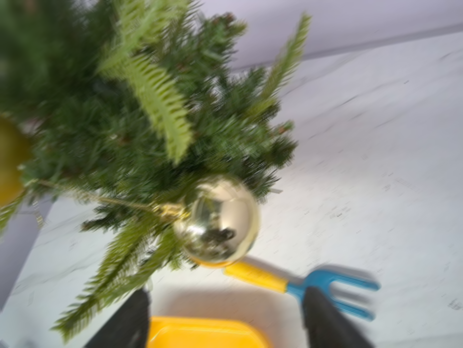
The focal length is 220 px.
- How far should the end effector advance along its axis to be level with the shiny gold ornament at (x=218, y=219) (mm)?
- 46 mm.
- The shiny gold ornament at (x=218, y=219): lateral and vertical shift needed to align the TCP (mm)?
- Left: 4 mm / up: 5 mm.
